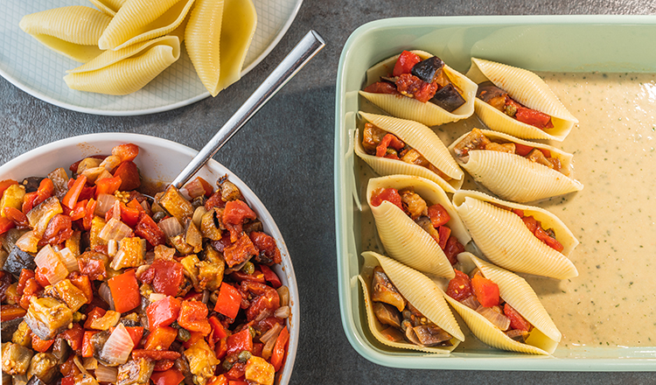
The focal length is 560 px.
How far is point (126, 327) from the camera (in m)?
0.268
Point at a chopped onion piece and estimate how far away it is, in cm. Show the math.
Location: (117, 346)
Edge pixels: (109, 364), (124, 326)
Apparent size = sqrt((124 - 109)**2 + (364 - 326)**2) = 41 px
Physical size ~ 1.9 cm
Distance from the camera = focal length * physical size / apparent size = 560 * 1.9 / 41 = 26.0 cm
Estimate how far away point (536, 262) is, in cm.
30.7
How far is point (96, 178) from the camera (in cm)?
29.8
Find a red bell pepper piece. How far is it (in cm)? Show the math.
Location: (280, 349)
Edge pixels: (275, 370), (286, 326)
Apparent size = sqrt((286 - 275)**2 + (370 - 326)**2) = 45 px
Physical size ~ 2.3 cm
Distance from the camera = focal length * physical size / apparent size = 560 * 2.3 / 45 = 28.6 cm
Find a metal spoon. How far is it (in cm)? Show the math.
Location: (255, 102)
Edge pixels: (175, 186), (318, 34)
Apparent size = sqrt((318 - 175)**2 + (186 - 34)**2) = 209 px
Physical size ~ 10.5 cm
Distance from the camera = focal length * physical size / apparent size = 560 * 10.5 / 209 = 28.1 cm
